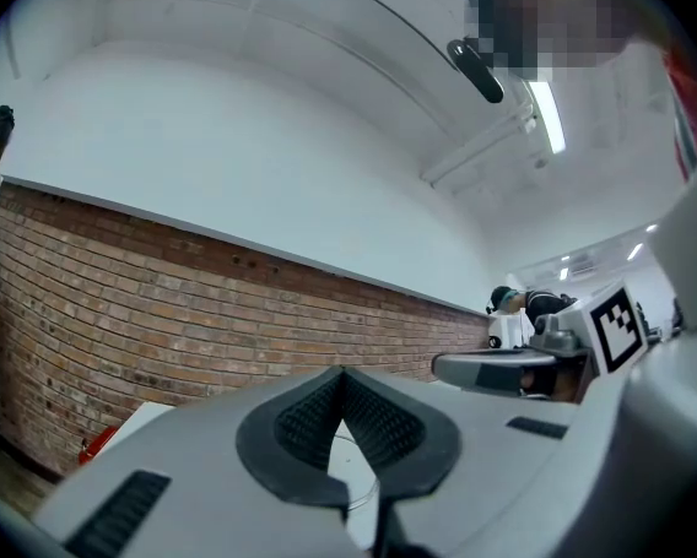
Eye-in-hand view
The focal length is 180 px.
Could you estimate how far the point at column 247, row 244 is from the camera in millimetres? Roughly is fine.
748
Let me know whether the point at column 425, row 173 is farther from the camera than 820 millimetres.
yes
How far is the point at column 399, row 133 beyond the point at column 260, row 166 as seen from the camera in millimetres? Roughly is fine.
915
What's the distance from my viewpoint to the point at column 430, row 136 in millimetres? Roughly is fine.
1726
